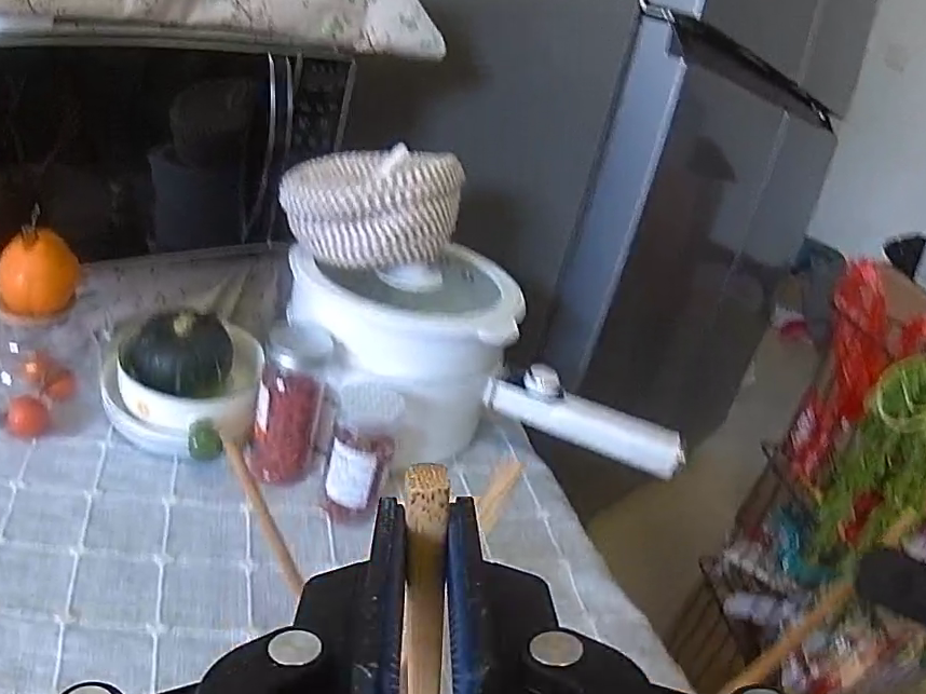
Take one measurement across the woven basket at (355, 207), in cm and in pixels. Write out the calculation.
True size ~ 15.9 cm
Opposite edges: (287, 216), (458, 202)
Size in the image = sqrt((458 - 287)**2 + (216 - 202)**2) = 172 px
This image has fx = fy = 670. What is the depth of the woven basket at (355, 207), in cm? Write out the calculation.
Depth = focal length * true size / size in the image = 670 * 15.9 / 172 = 61.9 cm
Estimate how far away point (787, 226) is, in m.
1.15
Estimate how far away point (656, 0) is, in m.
0.62
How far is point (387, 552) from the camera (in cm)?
10.4
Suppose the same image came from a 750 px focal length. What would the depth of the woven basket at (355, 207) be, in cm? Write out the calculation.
Depth = focal length * true size / size in the image = 750 * 15.9 / 172 = 69.3 cm
